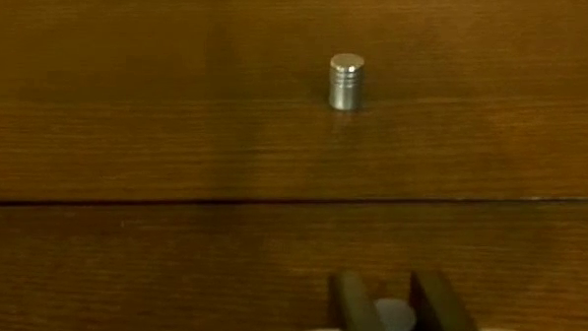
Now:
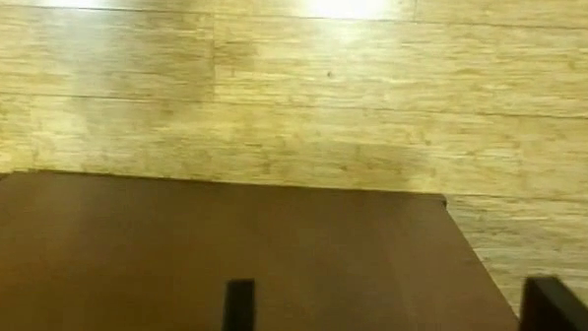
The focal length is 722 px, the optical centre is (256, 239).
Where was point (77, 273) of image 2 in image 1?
out of view
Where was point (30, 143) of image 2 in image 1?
out of view
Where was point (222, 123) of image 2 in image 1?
out of view
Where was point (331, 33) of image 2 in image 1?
out of view
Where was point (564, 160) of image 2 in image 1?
out of view
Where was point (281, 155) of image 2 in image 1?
out of view
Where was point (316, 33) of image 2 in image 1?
out of view
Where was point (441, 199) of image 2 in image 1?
out of view
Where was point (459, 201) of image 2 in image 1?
out of view
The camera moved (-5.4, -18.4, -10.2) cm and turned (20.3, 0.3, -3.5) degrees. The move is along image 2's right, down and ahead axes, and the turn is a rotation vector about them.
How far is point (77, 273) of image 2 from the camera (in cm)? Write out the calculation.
In image 1: out of view, so can't triangulate
Depth ≈ 83.3 cm
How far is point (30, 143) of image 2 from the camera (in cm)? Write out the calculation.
In image 1: out of view, so can't triangulate
Depth ≈ 121.0 cm
